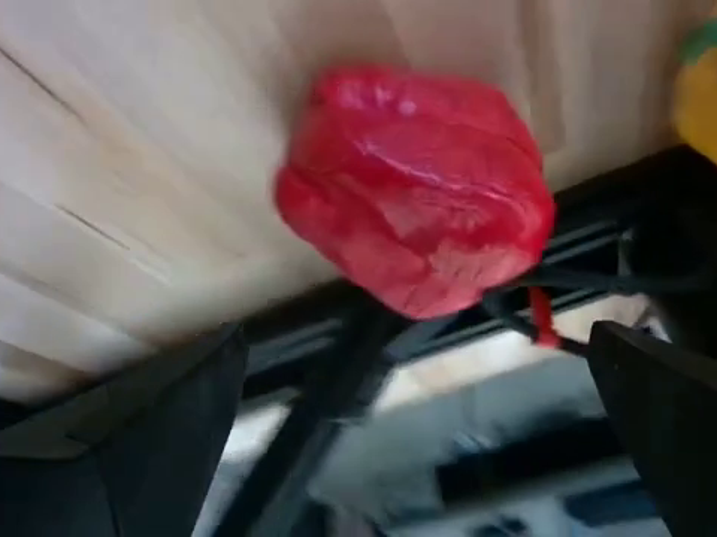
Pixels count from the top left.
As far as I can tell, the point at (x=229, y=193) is 203 millimeters from the camera.
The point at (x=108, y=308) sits 258 millimeters from the camera.
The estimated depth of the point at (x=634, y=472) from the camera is 397 millimeters.
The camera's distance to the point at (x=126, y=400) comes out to 72 millimeters.
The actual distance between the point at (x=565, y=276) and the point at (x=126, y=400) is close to 187 millimeters.
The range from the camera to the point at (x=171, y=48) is 154 millimeters.
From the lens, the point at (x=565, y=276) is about 211 millimeters away.
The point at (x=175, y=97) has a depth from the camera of 167 millimeters.
